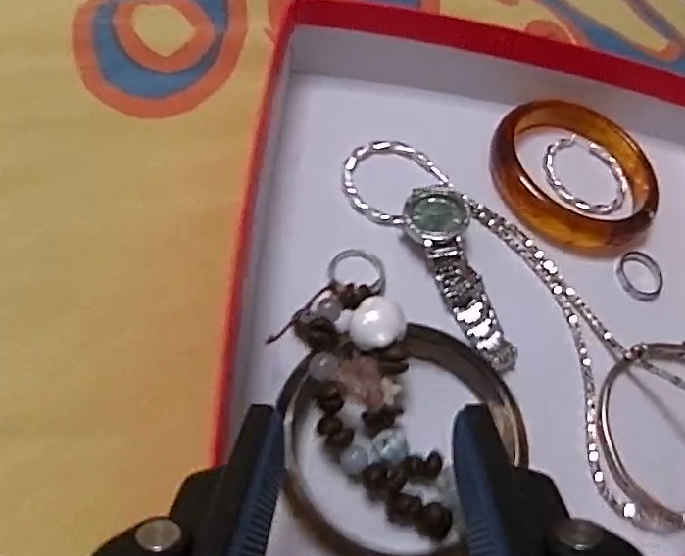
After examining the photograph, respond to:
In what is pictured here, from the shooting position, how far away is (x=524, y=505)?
3.43 inches

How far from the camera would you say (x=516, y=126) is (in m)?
0.235

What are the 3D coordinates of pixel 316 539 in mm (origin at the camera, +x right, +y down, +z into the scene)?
(-8, 70, 150)

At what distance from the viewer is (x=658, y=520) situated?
16.6cm

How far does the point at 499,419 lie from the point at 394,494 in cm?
4.1

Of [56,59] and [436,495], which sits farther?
[56,59]

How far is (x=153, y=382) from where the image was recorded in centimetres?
16.6

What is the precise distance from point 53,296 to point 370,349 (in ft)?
0.325

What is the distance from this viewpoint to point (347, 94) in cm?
24.1

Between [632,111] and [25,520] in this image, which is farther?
[632,111]

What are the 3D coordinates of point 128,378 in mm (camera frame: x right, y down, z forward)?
(-62, 29, 165)

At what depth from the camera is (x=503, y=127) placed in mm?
231

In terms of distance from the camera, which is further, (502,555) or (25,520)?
(25,520)

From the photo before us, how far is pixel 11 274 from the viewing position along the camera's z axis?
0.566 ft

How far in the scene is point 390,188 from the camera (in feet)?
0.717

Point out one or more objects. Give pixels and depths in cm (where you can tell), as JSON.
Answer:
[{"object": "amber bangle", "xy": [576, 175]}, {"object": "chain necklace", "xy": [550, 281]}, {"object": "small ring", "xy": [640, 276]}, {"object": "silver watch", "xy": [449, 252], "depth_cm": 20.5}, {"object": "beaded bracelet", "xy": [378, 418]}]

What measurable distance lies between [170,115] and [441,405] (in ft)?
0.477

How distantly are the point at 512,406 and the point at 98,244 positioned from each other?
0.141 meters
